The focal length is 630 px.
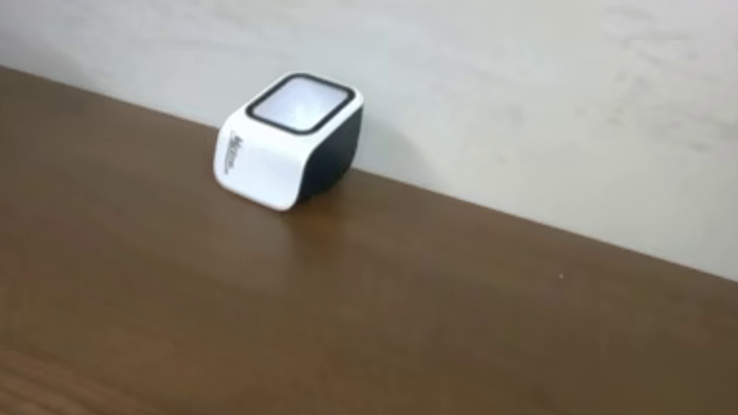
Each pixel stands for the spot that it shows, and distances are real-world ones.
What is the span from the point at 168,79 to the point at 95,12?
0.102 meters

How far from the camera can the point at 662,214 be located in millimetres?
566

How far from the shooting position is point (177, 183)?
0.561m

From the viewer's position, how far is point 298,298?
43.1cm

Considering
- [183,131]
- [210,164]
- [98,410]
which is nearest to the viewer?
[98,410]

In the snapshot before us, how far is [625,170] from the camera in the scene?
56.3 cm

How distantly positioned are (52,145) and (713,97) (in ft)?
1.918

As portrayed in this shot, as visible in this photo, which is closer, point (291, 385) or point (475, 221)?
point (291, 385)

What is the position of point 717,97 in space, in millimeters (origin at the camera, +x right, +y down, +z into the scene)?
(295, -93, 513)

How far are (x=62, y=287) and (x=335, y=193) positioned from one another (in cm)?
25.9

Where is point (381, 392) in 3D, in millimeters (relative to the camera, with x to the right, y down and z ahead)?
(8, 108, 354)

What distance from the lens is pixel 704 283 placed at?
0.544 meters

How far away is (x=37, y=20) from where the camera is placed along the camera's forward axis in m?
0.732

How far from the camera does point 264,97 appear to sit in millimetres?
578

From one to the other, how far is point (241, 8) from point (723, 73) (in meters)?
0.448

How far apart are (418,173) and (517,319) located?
0.761 feet

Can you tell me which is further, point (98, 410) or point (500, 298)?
point (500, 298)

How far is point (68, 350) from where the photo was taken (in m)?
0.351

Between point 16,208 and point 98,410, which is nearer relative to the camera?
point 98,410

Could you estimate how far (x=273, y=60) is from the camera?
2.127 feet

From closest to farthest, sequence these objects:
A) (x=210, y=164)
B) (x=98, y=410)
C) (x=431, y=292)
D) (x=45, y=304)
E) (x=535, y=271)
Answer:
(x=98, y=410), (x=45, y=304), (x=431, y=292), (x=535, y=271), (x=210, y=164)

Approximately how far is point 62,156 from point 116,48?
0.184 metres

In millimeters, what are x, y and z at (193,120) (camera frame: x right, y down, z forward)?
(-190, -94, 707)
